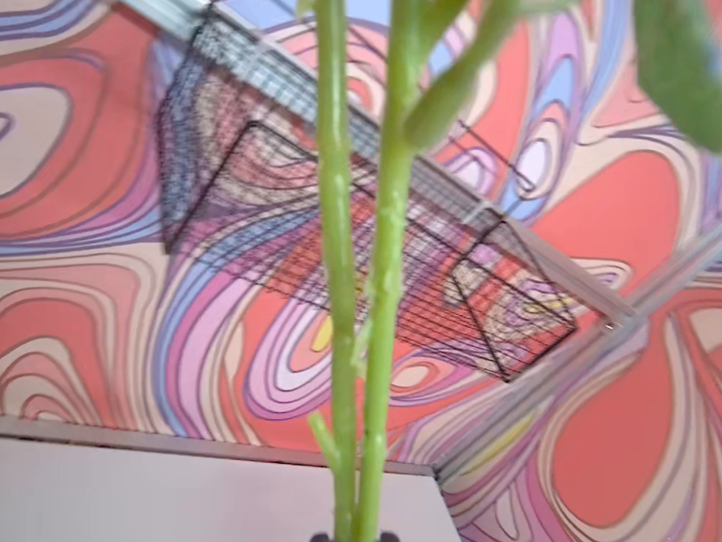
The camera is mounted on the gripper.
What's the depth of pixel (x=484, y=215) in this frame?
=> 55.0 cm
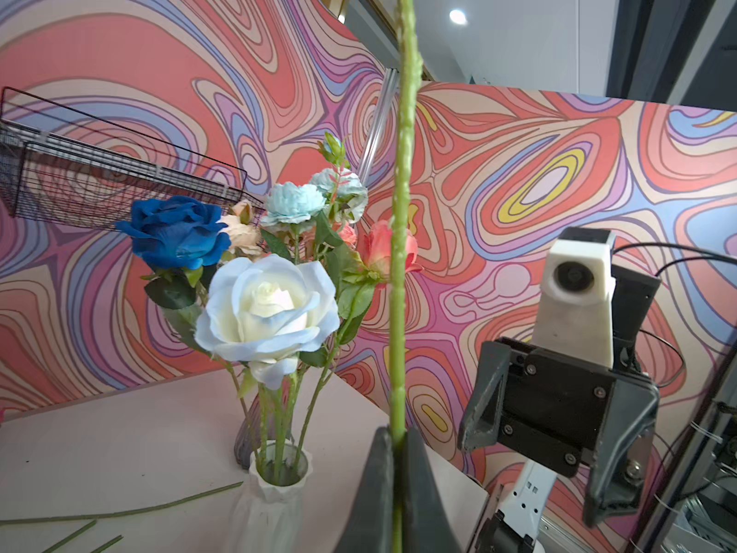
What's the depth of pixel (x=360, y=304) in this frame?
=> 35.5 cm
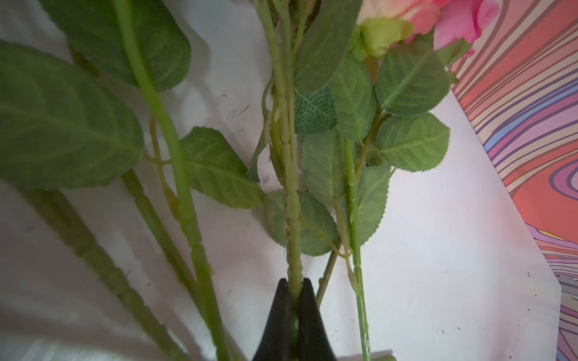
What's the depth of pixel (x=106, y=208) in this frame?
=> 7.9 cm
